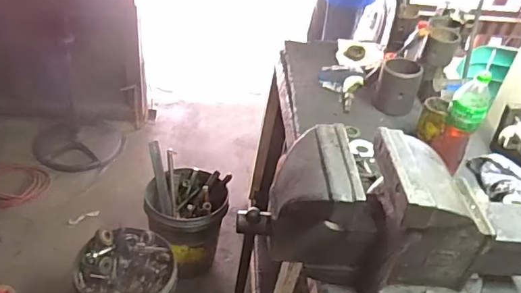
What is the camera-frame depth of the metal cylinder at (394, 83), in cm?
139.6
